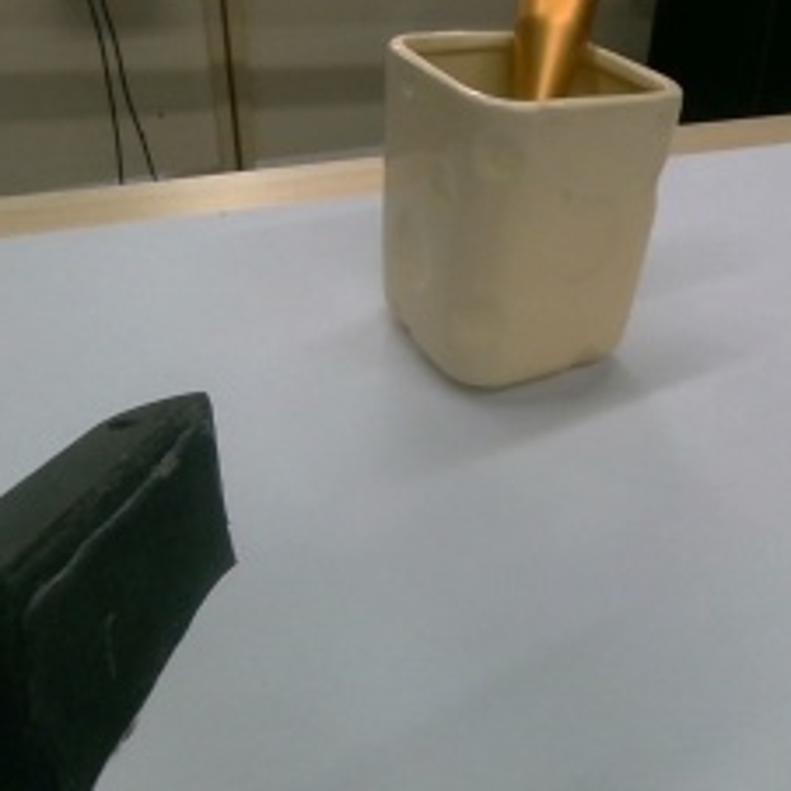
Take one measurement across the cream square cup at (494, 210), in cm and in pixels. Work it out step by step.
Actual size ≈ 9.5 cm
Edge pixels: (386, 210), (652, 210)
Size in the image = 652 - 386 = 266 px
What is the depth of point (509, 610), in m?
0.208
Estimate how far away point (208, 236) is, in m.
0.359
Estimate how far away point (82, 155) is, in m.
1.290
